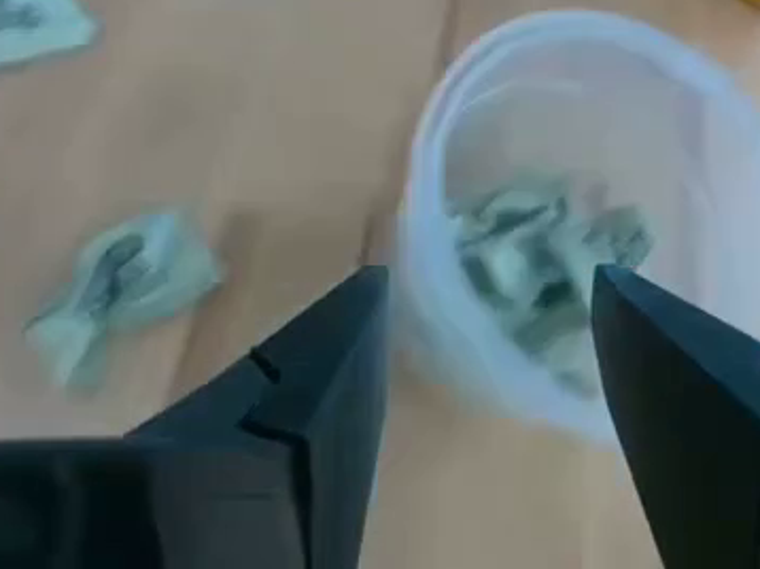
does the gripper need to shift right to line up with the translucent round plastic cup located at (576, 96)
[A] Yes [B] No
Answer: A
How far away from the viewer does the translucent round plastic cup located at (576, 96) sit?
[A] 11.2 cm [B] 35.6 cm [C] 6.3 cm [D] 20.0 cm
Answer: D
